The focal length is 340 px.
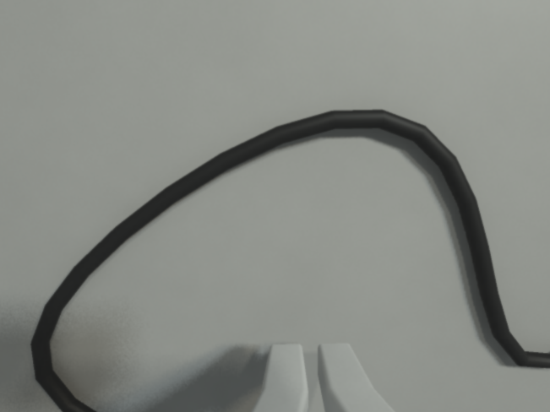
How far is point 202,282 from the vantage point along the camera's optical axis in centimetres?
11.4

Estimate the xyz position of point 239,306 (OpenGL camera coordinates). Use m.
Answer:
(-0.012, -0.035, -0.117)

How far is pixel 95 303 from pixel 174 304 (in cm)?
2.8

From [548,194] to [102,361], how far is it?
0.163 meters

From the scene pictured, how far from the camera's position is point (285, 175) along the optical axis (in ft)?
0.348

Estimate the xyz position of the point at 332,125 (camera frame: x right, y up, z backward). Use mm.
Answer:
(17, 23, -97)

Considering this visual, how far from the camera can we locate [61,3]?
9.5cm

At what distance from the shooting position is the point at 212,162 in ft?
0.328

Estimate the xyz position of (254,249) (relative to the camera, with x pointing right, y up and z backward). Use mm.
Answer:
(-7, -15, -112)

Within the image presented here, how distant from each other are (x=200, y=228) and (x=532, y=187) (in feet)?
0.352

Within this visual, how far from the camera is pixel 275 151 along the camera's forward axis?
0.342 ft

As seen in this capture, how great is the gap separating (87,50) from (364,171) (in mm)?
90

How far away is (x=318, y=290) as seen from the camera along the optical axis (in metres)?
0.115

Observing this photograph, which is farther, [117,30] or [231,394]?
[231,394]

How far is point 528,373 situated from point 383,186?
0.092 metres

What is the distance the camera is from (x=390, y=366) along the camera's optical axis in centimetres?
12.2

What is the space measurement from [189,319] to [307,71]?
0.091 metres

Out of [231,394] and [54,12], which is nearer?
[54,12]

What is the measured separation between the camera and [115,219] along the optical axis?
0.109 meters

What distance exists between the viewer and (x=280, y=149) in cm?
10.4
